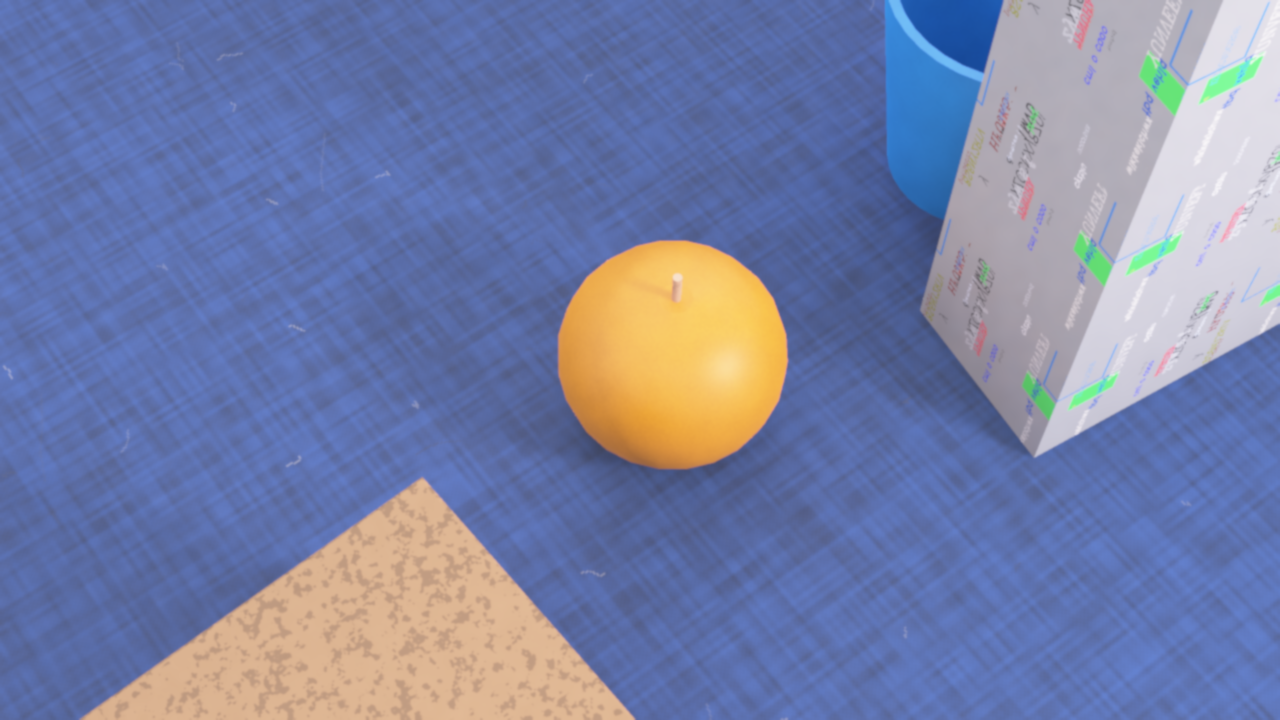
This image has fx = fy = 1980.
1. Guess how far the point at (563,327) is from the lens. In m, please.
0.537 m.
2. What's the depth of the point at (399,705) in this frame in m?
0.433 m.
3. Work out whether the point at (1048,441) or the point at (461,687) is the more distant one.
The point at (1048,441).
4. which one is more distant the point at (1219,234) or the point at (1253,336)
The point at (1253,336).
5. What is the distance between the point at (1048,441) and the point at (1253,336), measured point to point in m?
0.077 m.
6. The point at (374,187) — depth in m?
0.606 m.
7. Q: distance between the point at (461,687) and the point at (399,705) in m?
0.014 m.
